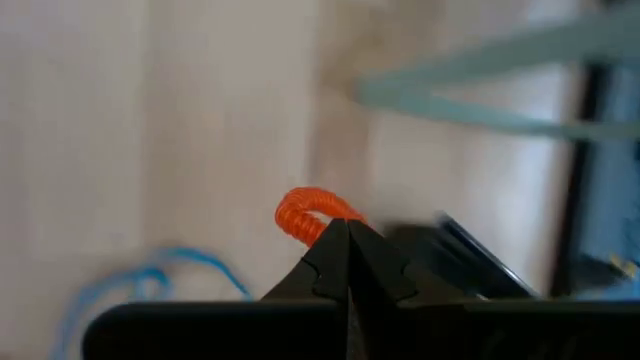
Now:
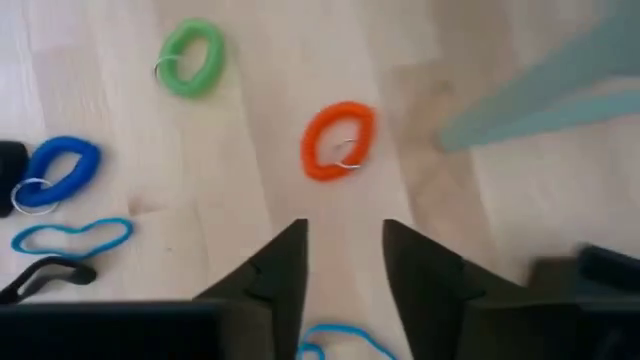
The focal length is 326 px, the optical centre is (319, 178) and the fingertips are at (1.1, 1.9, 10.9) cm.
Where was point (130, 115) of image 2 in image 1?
out of view
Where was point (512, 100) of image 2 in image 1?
[421, 79]
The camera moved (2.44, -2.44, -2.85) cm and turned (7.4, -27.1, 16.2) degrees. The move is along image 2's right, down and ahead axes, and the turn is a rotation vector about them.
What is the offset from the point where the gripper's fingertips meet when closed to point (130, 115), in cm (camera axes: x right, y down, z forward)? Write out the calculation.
Same point in image 1: out of view, so can't triangulate
Depth by eye ≈ 22.5 cm
Right of the camera = (x − centre x) × depth / focal length = (130 − 319) × 22.5 / 326 = -13.0 cm
Down from the camera = (y − centre y) × depth / focal length = (115 − 178) × 22.5 / 326 = -4.3 cm
Offset = (right, down, depth) − fingertips = (-13.0, -4.3, 22.5) − (1.1, 1.9, 10.9) = (-14.1, -6.2, 11.6) cm
Would closing now pinch that exact spot? no
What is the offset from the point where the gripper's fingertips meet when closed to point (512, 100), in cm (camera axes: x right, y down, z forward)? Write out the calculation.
Same point in image 1: (421, 79)
Lens distortion: small
With the camera's turn undone = (421, 79) rotated by (-7.4, 27.1, -16.2) degrees = (586, 46)
Parallax in x = 586 − 512 = 74 px
Pixels from centre = 586 − 319 = 267 px
Depth = (focal length × move right − pixels from centre × move ahead) / parallax = (326 × 2.44 − 267 × (-2.85)) / 74 = (795.44 − (-760.95)) / 74 = 1556.39 / 74 = 21.0 cm
Right of the camera ≈ 12.6 cm
Down from the camera ≈ -5.1 cm
Offset = (right, down, depth) − fingertips = (12.6, -5.1, 21.0) − (1.1, 1.9, 10.9) = (11.5, -7.0, 10.1) cm
Would closing now pinch that exact spot? no
